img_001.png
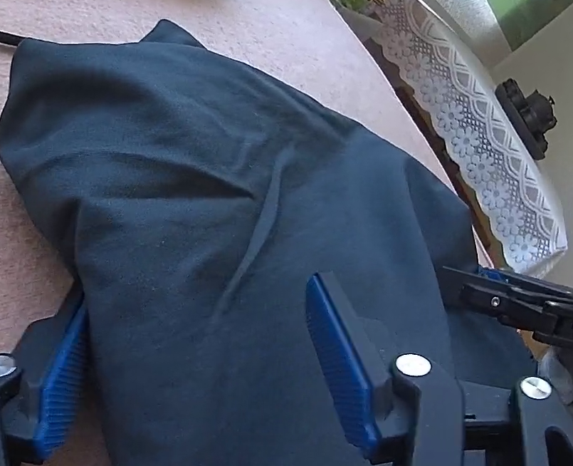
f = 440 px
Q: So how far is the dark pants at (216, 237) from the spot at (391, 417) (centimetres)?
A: Around 7.0 centimetres.
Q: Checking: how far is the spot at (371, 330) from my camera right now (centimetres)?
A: Around 9.8 centimetres.
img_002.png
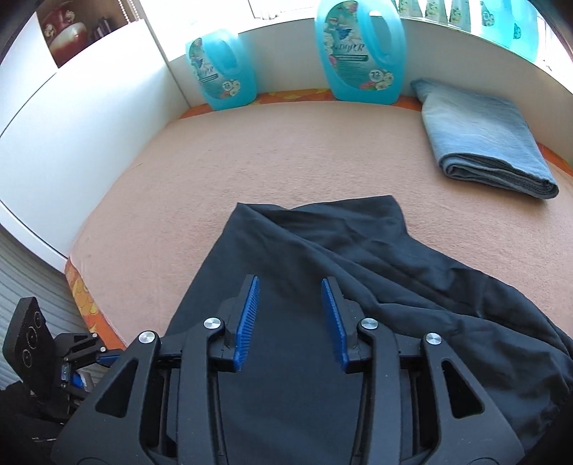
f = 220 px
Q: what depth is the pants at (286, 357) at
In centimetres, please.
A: Around 15.1 centimetres.
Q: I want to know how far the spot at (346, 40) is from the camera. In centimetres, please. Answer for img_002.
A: Around 26.4 centimetres.
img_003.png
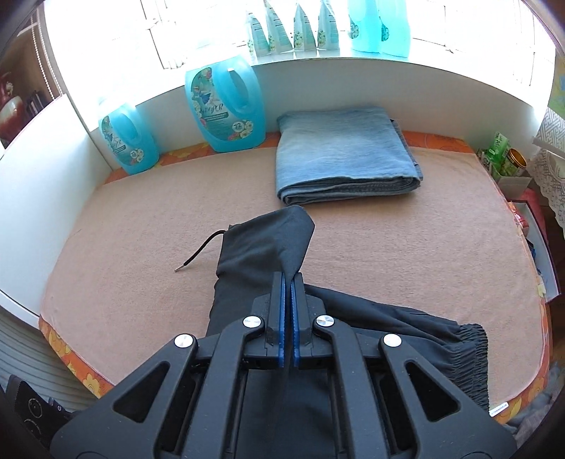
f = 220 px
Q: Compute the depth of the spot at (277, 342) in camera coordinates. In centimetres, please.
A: Around 7.2 centimetres.
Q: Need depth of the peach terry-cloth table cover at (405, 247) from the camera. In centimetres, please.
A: Around 27.1 centimetres.
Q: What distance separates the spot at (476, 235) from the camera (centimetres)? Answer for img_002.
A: Around 17.4 centimetres.
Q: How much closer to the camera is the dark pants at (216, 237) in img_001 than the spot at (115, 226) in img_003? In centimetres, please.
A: 28.6 centimetres.
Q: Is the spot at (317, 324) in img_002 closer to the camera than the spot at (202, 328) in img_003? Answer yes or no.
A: Yes.
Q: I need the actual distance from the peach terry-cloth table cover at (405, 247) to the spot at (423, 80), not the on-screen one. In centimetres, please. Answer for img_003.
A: Around 39.3 centimetres.
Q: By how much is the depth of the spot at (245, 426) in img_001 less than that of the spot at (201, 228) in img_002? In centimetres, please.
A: 16.1 centimetres.
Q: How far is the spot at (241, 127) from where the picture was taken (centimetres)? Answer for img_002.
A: Around 39.7 centimetres.
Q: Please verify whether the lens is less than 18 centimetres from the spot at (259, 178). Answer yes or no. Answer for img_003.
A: No.
